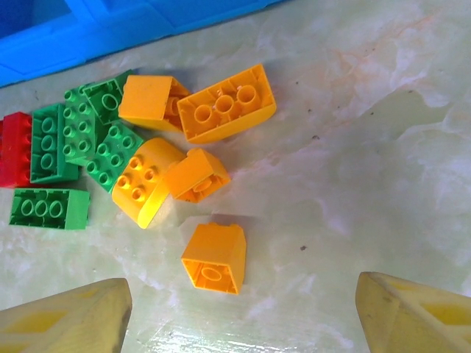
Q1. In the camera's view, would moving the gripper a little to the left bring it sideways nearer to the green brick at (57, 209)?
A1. yes

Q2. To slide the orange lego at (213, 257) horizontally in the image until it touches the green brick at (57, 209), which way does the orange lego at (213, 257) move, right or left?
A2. left

